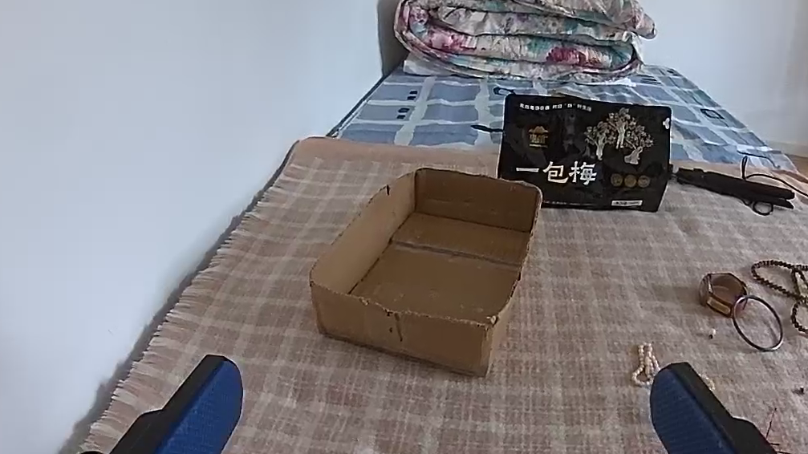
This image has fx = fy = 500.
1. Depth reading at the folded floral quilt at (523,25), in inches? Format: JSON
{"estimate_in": 51.0}
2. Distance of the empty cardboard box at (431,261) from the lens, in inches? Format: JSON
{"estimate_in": 21.2}
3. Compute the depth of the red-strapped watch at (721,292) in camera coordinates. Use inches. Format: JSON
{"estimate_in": 18.9}
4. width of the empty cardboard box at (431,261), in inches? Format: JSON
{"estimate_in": 7.3}
